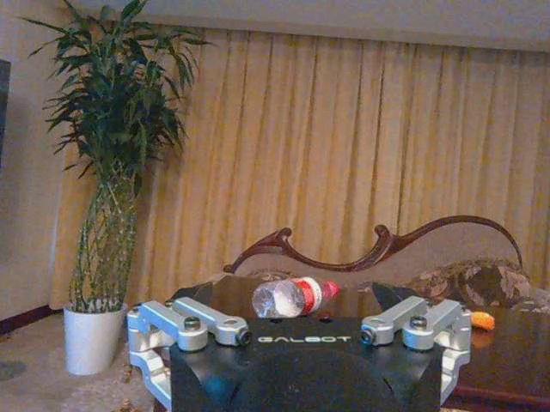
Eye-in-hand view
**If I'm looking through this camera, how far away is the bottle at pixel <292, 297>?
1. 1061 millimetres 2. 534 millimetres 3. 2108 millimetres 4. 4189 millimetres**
2

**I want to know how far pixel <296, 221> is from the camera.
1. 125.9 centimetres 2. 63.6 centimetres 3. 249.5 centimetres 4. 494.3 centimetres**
3

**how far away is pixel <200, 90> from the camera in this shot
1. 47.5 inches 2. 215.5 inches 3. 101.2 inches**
3

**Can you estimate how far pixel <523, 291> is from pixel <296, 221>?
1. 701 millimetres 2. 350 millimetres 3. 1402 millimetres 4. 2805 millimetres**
3

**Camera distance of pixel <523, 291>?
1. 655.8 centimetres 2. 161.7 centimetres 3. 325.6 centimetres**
2

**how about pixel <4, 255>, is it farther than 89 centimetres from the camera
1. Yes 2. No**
1

